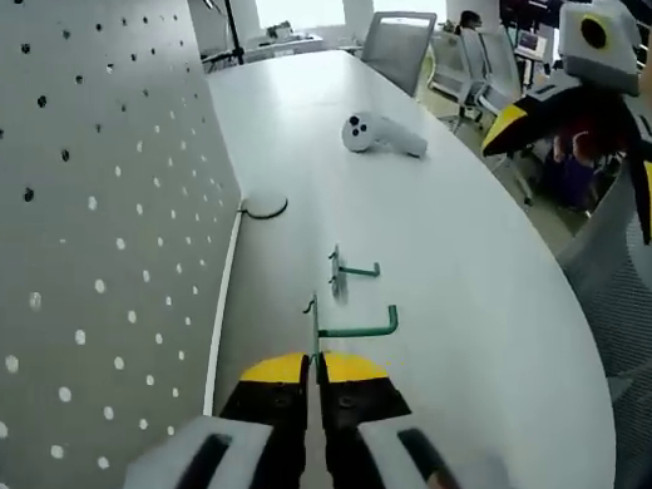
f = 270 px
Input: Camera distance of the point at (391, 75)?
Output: The camera is 85.3cm from the point at (391, 75).
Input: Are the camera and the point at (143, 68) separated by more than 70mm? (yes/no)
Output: Yes
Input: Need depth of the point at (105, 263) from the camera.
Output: About 8.8cm.
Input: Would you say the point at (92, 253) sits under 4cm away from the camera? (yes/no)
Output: No
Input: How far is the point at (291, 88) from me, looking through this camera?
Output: 70.3cm, roughly.
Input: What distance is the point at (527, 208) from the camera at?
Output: The point at (527, 208) sits about 125.1cm away.
